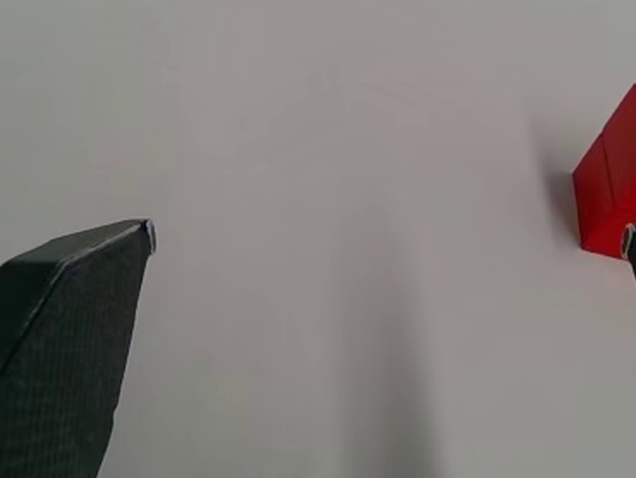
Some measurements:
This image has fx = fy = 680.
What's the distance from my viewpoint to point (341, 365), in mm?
approximately 148 millimetres
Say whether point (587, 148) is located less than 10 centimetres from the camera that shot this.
nope
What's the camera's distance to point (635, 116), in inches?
approximately 6.8 inches
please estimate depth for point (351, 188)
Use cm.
approximately 18.0 centimetres
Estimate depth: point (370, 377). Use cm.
approximately 14.8 centimetres
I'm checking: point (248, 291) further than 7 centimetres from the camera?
yep
